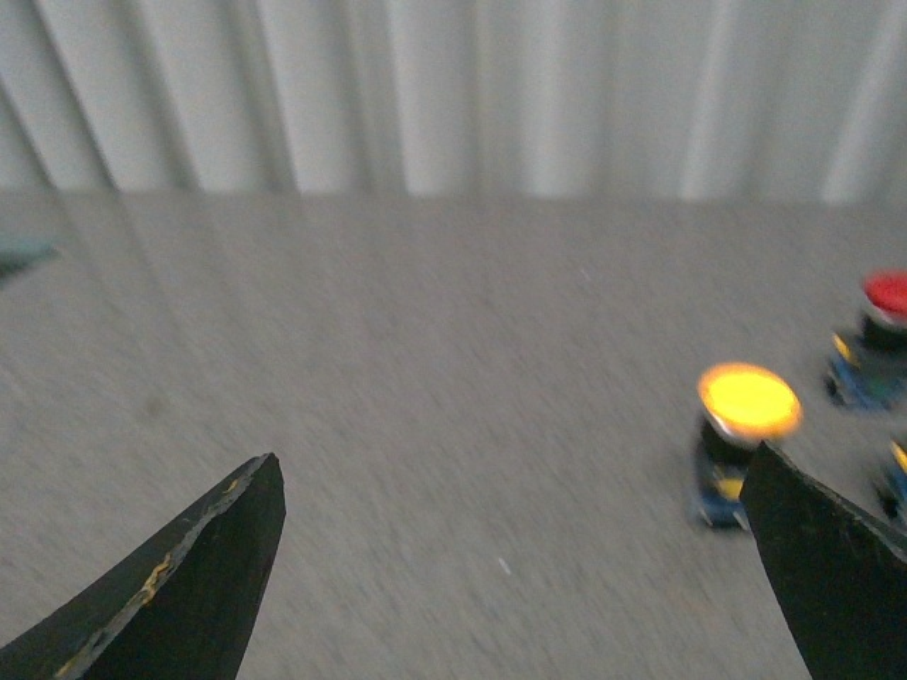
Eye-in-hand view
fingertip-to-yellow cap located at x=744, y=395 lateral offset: Right: 11.8cm.
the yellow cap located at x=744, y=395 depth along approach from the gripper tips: 12.4cm.
